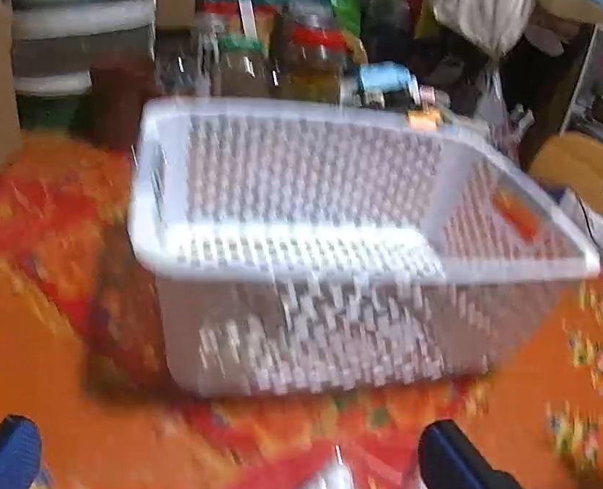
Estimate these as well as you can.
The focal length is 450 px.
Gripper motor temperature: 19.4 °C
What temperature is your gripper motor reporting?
19.4 °C
What's the distance from my viewpoint to the white perforated basket seen at <213, 267>? (Unit: metres) No need to be exact. Digits only.
0.21
Out of the spot at <437, 463> and the spot at <405, 52>, which one is the farther away?
spot at <405, 52>
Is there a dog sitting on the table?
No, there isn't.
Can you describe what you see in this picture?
An empty white plastic basket with many holes sits on an orange and red patterned tablecloth, with jars and other clutter behind it.
What depth does the camera see the point seen at <115, 99> at? (Unit: metres) No need to be exact. Digits only.
0.55
In this picture, how far from the camera is the spot at <337, 286>? (Unit: metres) No need to be exact. Digits only.
0.24
